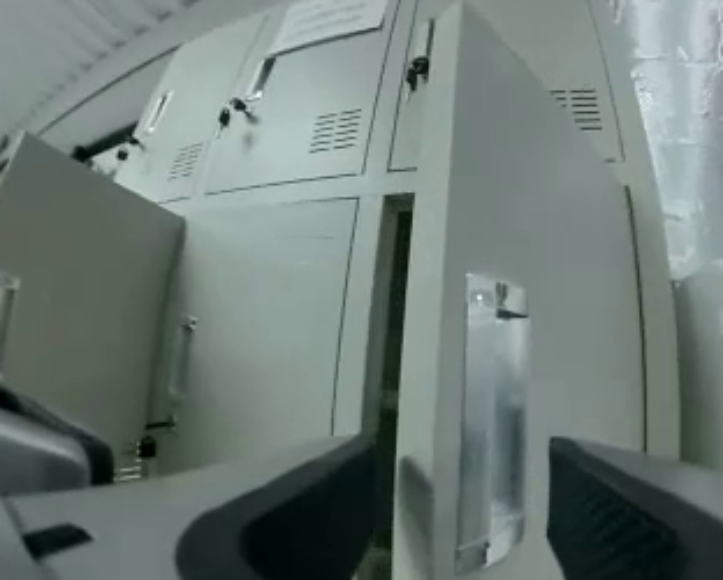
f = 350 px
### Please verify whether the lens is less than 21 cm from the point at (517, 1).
No.

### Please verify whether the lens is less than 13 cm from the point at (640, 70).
No.

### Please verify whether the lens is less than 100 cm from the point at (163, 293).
Yes.

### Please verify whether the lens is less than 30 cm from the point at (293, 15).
No.

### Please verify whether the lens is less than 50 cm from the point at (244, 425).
Yes.

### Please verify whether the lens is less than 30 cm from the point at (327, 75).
No.

